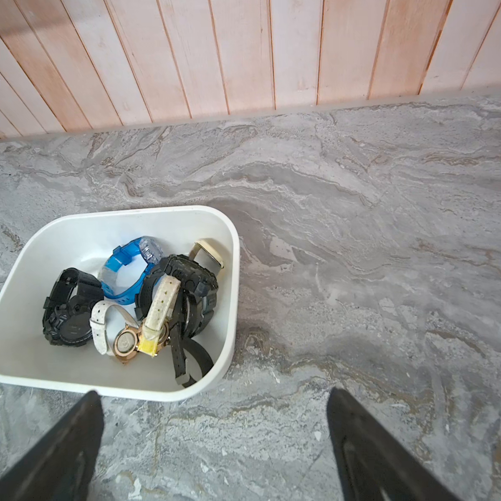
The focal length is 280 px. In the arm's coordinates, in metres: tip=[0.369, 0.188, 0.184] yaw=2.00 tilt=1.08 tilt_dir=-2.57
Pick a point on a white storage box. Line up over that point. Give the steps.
White storage box: at (51, 243)
Where the gripper would land: (271, 433)
Gap right in the picture ≈ -0.232 m
Gap up in the picture ≈ 0.175 m
Picture right, in the arm's axes = (cos(yaw), sin(yaw)) = (cos(2.00), sin(2.00)) = (-0.416, 0.909)
Picture up, in the arm's axes = (-sin(yaw), cos(yaw)) = (-0.909, -0.416)
Move = gap right × picture right + gap up × picture up = -0.232 × (-0.416, 0.909) + 0.175 × (-0.909, -0.416) = (-0.063, -0.284) m
Target = tip + move = (0.369, 0.188) + (-0.063, -0.284) = (0.306, -0.096) m
Distance to move = √((-0.063)² + (-0.284)²) = 0.291 m
Lined up before the move (within 0.02 m)? 0.291 ≥ 0.02, so no
